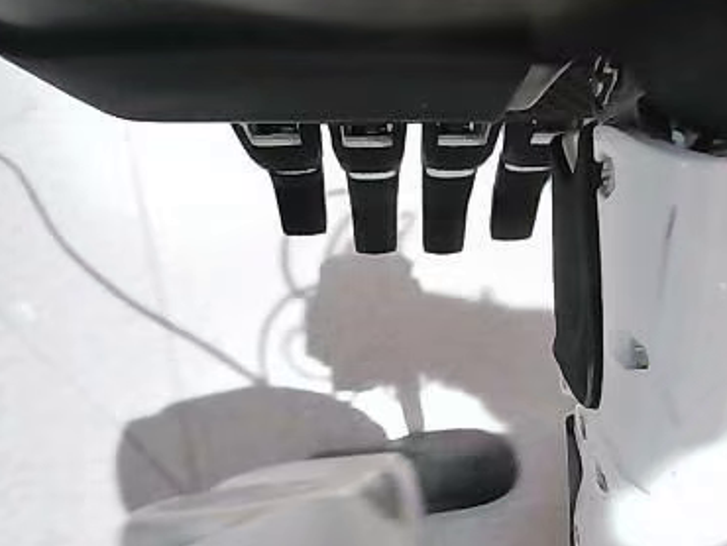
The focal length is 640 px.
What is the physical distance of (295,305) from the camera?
1.758 feet

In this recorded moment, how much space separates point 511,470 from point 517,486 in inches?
0.54

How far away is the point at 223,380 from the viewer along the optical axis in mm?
529

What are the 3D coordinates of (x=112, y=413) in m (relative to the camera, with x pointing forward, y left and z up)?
(0.528, 0.199, -0.113)

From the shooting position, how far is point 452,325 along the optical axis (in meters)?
0.527

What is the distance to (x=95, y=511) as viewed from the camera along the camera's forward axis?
516 mm

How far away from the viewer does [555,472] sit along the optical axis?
501 millimetres

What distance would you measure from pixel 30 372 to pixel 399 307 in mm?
301

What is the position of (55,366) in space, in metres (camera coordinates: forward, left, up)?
(0.537, 0.246, -0.076)

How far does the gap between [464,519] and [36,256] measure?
41.0 cm

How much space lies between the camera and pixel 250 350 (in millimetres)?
531

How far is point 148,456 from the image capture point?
521mm

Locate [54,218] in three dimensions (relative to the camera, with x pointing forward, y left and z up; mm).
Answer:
(558, 256, 45)

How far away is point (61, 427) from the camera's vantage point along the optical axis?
0.528 meters

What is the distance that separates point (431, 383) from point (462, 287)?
8.4 cm

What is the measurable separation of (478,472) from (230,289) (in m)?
0.250

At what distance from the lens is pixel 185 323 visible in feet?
1.764

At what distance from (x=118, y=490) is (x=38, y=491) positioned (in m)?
0.062
